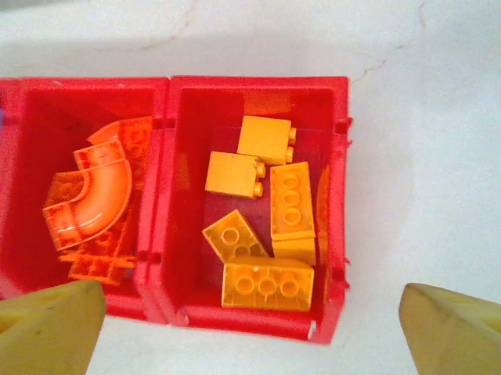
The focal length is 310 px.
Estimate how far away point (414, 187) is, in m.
0.251
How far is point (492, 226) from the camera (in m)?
0.239
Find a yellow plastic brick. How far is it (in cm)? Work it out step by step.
Location: (258, 283)
Edges: (223, 281), (312, 286)
Size in the image = sqrt((312 - 223)**2 + (286 - 281)**2) = 89 px
True size ~ 6.2 cm
Depth = focal length * true size / size in the image = 310 * 6.2 / 89 = 21.6 cm
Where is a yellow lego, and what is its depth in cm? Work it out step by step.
Location: (267, 138)
Edges: (263, 162), (270, 118)
Size in the image = sqrt((270 - 263)**2 + (162 - 118)**2) = 45 px
True size ~ 3.5 cm
Depth = focal length * true size / size in the image = 310 * 3.5 / 45 = 24.1 cm
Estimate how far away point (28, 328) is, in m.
0.064
